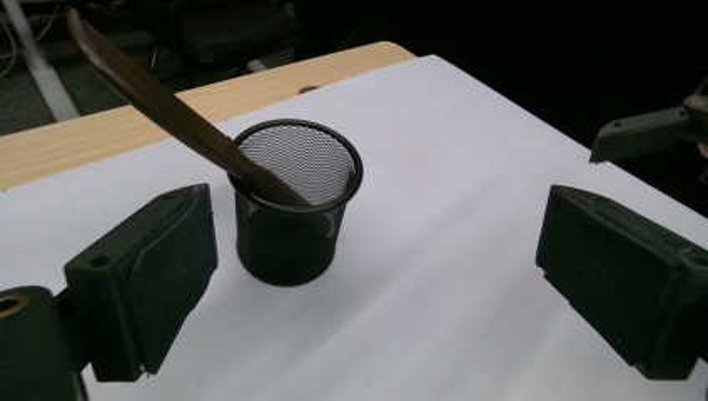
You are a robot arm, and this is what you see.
Query: Distance between the spot at pixel (588, 371) and the spot at pixel (17, 176) please
A. 7 inches B. 36 inches C. 21 inches D. 12 inches
Result: C. 21 inches
Query: Distance between the spot at pixel (483, 383) and the spot at pixel (303, 152) please
A. 9 inches B. 17 inches C. 4 inches
Result: A. 9 inches
Query: Distance between the spot at pixel (628, 376) and the spot at pixel (111, 19) please
A. 23 inches B. 44 inches C. 84 inches D. 162 inches
Result: C. 84 inches
Query: Between the spot at pixel (17, 176) and the spot at pixel (35, 279), what's closest to the camera?
A. the spot at pixel (35, 279) B. the spot at pixel (17, 176)
Result: A. the spot at pixel (35, 279)
